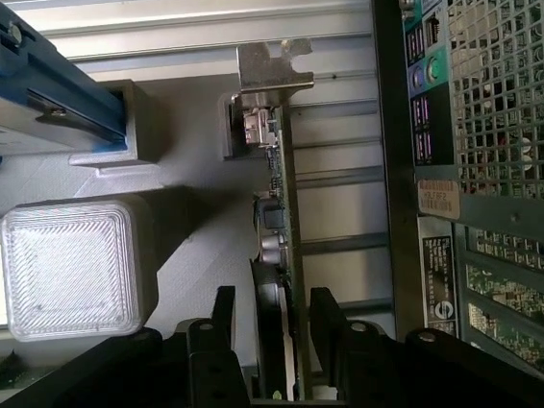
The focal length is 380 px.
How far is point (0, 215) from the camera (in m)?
0.21
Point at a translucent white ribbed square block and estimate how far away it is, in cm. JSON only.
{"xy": [73, 270], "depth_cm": 7.5}
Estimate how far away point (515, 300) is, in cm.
20.4
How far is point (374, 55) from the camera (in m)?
0.22
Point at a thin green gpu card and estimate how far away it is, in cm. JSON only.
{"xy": [284, 187], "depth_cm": 13.8}
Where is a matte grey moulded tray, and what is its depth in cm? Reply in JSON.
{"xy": [193, 154], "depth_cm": 21.8}
